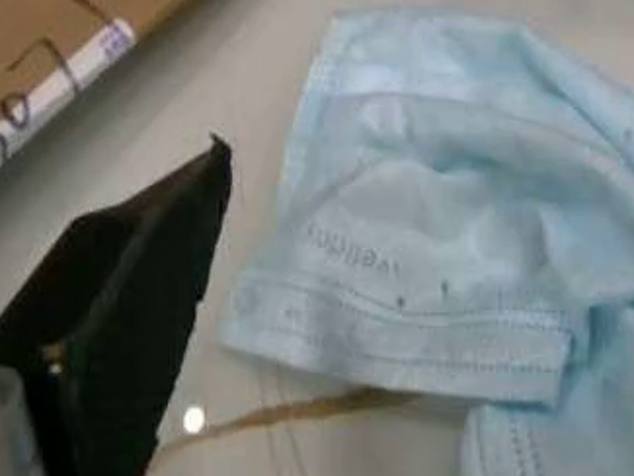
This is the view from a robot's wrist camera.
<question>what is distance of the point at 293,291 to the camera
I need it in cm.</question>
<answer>15.6 cm</answer>
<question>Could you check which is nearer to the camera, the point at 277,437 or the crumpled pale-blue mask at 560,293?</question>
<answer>The crumpled pale-blue mask at 560,293</answer>
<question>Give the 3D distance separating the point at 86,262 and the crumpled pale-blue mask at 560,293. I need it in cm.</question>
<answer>9.1 cm</answer>
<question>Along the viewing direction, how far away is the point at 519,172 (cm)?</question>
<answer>14.3 cm</answer>
